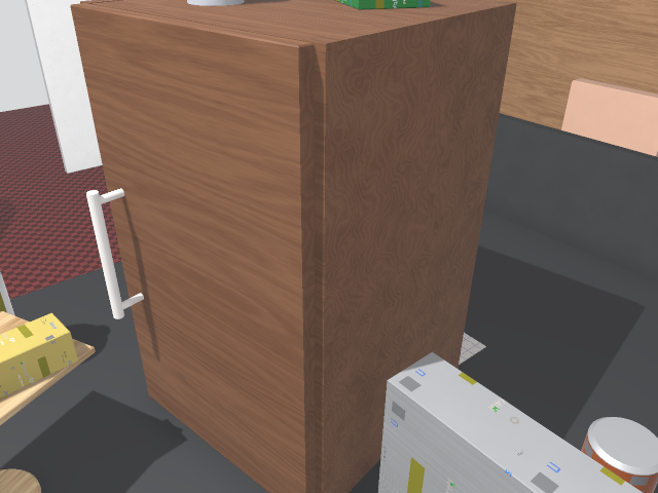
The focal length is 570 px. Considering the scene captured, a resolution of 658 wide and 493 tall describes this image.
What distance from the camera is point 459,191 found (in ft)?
1.868

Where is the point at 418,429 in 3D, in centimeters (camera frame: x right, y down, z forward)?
(7.8, 15.9, 49.4)

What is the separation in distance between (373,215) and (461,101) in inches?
5.59

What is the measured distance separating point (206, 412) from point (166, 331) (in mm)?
101

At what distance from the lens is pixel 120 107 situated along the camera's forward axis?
50.4cm

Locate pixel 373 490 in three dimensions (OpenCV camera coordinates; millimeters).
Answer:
(48, 262, 612)

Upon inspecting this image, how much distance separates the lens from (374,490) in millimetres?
612

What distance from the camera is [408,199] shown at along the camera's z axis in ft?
1.623

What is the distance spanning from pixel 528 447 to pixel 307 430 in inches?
7.39

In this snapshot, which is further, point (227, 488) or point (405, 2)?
point (227, 488)

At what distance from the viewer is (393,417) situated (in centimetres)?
51.9

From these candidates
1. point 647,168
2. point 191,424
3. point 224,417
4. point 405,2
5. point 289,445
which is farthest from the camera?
point 647,168

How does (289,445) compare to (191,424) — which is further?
(191,424)

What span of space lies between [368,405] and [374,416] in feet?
0.094

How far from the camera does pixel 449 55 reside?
1.533 feet

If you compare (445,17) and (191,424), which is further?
(191,424)

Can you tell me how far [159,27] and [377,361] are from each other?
0.350 m

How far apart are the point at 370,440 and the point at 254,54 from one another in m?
0.416

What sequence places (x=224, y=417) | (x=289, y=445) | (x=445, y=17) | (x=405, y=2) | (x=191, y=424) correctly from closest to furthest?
(x=445, y=17), (x=405, y=2), (x=289, y=445), (x=224, y=417), (x=191, y=424)

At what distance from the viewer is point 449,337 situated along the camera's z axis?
0.689 meters

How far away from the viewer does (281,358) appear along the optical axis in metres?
0.489

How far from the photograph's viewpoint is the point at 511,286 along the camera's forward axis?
0.956 meters

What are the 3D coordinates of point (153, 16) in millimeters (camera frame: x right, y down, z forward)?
(-134, -176, 438)
